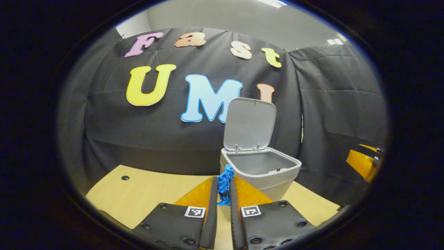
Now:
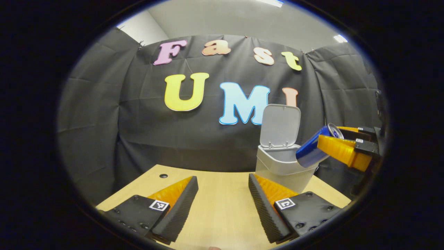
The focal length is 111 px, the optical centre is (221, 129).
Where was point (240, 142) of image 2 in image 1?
[204, 142]
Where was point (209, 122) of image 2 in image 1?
[171, 118]
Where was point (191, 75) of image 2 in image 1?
[157, 67]
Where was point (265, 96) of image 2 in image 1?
[237, 91]
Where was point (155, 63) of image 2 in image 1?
[126, 55]
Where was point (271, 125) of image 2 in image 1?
[239, 123]
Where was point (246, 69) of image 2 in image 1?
[219, 62]
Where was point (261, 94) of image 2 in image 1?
[232, 89]
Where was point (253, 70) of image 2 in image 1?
[227, 63]
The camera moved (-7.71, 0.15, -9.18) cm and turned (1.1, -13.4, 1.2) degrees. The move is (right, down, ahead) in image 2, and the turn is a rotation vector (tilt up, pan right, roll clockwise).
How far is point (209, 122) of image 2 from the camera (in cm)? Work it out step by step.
In image 1: (171, 118)
Lens distortion: small
Corrected for the turn = (171, 118) rotated by (-1.1, 13.4, -1.2) degrees = (200, 122)
Parallax in x = 200 - 209 = -9 px, too small to triangulate
Depth by eye ≈ 79.1 cm
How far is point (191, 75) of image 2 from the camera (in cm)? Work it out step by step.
In image 1: (157, 67)
Lens distortion: too large to triangulate
Depth by eye ≈ 77.9 cm
